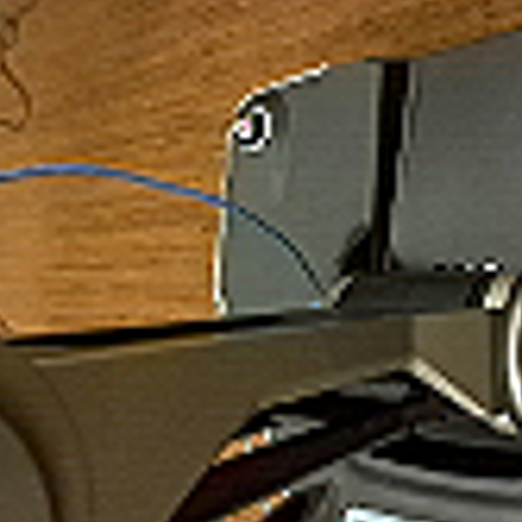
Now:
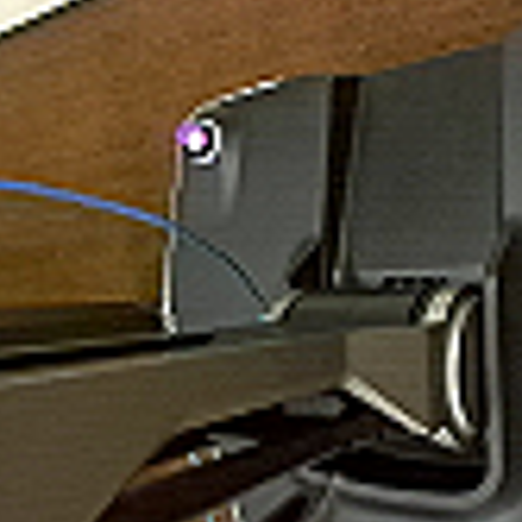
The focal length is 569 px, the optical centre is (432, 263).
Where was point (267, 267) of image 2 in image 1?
[320, 252]
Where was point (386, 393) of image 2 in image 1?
[450, 376]
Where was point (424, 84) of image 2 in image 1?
[475, 68]
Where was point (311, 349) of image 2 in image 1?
[382, 335]
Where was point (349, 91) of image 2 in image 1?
[399, 78]
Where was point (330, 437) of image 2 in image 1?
[396, 418]
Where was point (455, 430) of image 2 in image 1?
[517, 417]
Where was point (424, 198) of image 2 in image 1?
[477, 184]
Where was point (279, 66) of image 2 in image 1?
[322, 53]
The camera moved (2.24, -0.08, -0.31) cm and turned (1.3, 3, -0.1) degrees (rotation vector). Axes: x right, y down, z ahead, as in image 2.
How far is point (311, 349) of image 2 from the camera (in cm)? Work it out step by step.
Match in image 1: (382, 335)
Lens distortion: small
Corrected for the turn = (382, 335) rotated by (-1.3, -3, 0.1) degrees = (351, 349)
Disparity in x = 351 - 311 = 40 px
Pixels from centre = 351 - 432 = -81 px
Depth = (focal length * move right - pixels from centre * move ahead) / disparity = (569 * 2.24 - (-81) * (-0.31)) / 40 = (1274.56 - 25.11) / 40 = 1249.45 / 40 = 31.2 cm
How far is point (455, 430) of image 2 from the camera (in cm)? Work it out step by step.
Match in image 1: (517, 417)
Lens distortion: small
Corrected for the turn = (517, 417) rotated by (-1.3, -3, 0.1) degrees = (487, 430)
Disparity in x = 487 - 455 = 32 px
Pixels from centre = 487 - 432 = 55 px
Depth = (focal length * move right - pixels from centre * move ahead) / disparity = (569 * 2.24 - 55 * (-0.31)) / 32 = (1274.56 - (-17.05)) / 32 = 1291.61 / 32 = 40.4 cm
